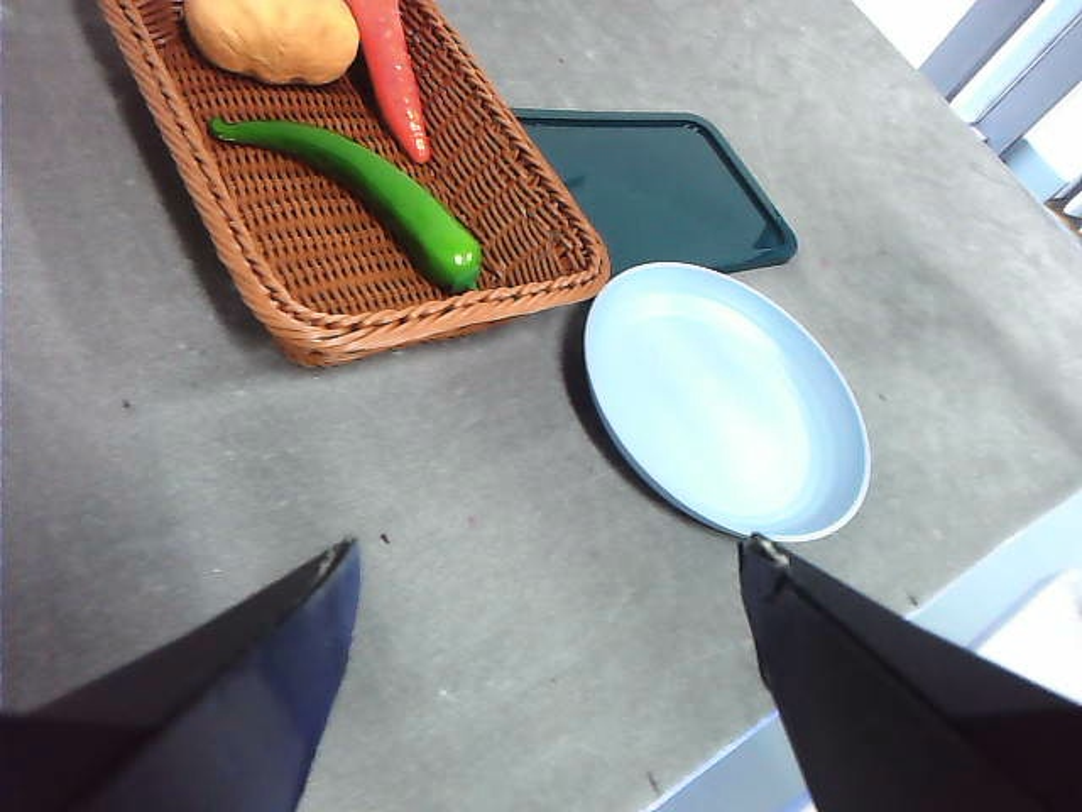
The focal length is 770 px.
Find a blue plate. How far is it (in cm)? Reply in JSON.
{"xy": [722, 401], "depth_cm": 48.6}
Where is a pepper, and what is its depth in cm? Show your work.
Pixel: (445, 252)
Edge pixels: (259, 120), (478, 267)
Span in the image = √((478 - 259)² + (267 - 120)²) = 264 px
Physical span ≈ 14.0 cm
Depth = focal length × physical span / span in the image = 770 × 14.0 / 264 = 40.8 cm
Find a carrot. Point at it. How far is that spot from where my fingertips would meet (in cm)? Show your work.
Where the fingertips would meet: pixel (553, 562), depth ≈ 13.3 cm
Carrot: pixel (393, 46), depth ≈ 45.4 cm
Ahead = object depth - fingertip depth = 45.4 - 13.3 = 32.1 cm
Right of the fingertips ≈ -9.4 cm
Down from the fingertips ≈ -23.9 cm
Distance = √(ahead² + right² + down²) = √(32.1² + (-9.4)² + (-23.9)²) = 41.1 cm
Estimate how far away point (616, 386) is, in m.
0.45
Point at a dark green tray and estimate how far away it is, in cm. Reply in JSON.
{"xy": [666, 193], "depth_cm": 58.7}
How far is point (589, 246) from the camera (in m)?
0.42
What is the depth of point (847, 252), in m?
0.66
